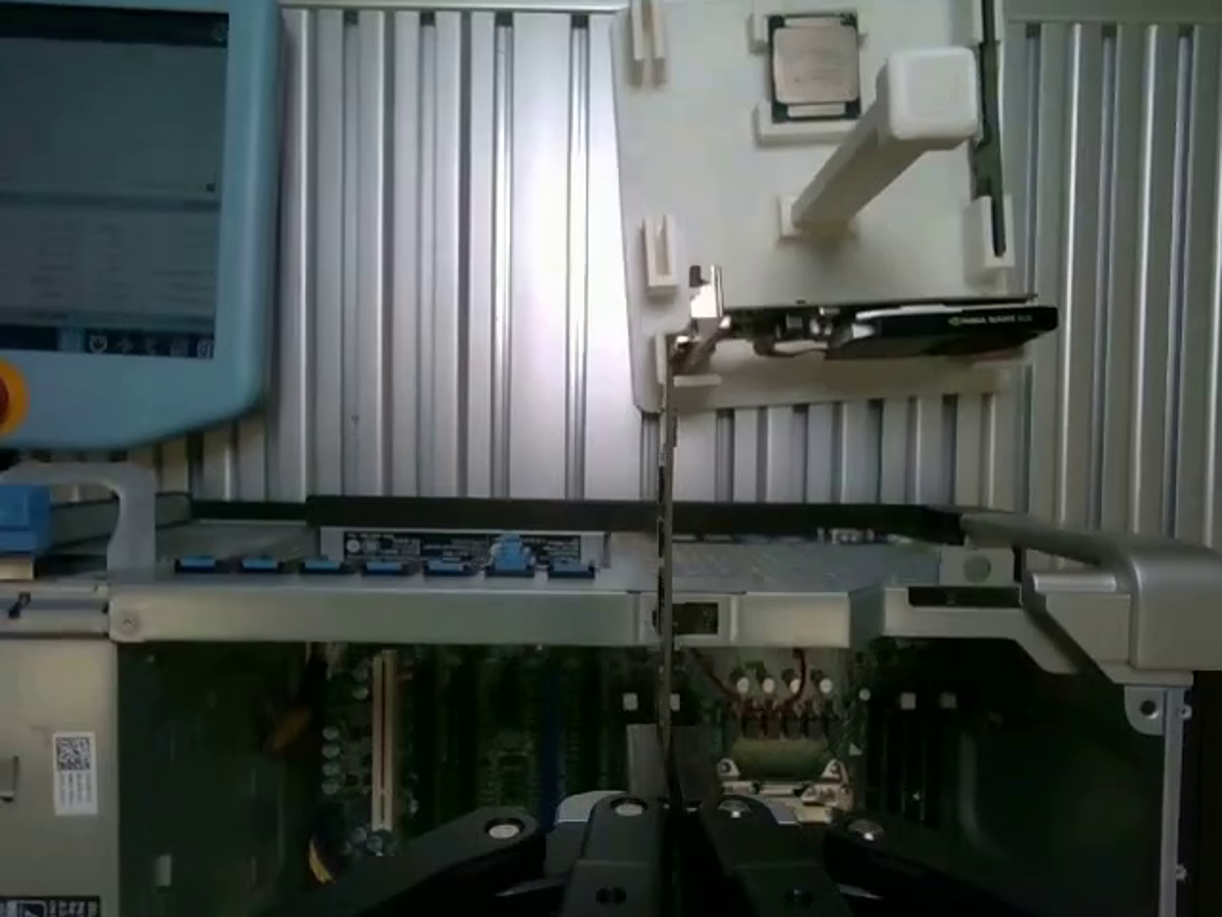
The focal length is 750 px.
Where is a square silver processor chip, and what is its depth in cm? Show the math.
Location: (816, 58)
Edge pixels: (774, 69), (858, 64)
Apparent span = √((858 − 774)² + (69 − 64)²) = 84 px
Physical span ≈ 4.2 cm
Distance = focal length × physical span / apparent span = 750 × 4.2 / 84 = 37.5 cm
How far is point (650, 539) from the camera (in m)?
0.360
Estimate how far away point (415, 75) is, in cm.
39.0
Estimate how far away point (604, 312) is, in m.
0.393
